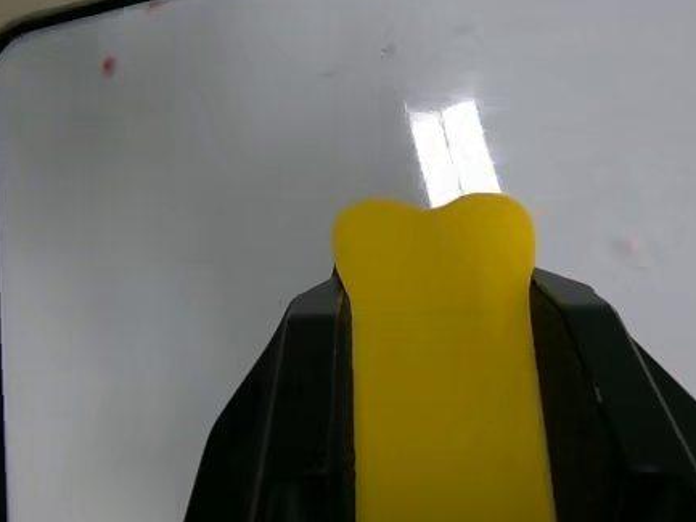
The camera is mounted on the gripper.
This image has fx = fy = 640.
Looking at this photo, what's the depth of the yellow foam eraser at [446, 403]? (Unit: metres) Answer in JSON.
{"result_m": 0.080}
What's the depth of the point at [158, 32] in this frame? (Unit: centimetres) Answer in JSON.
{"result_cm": 14.3}
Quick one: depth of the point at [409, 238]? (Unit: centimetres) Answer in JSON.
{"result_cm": 9.3}
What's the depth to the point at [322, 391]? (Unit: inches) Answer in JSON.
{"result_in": 2.7}
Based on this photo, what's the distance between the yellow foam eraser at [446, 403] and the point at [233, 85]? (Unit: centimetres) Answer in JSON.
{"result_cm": 8.9}
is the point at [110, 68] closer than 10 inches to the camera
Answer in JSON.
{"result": true}
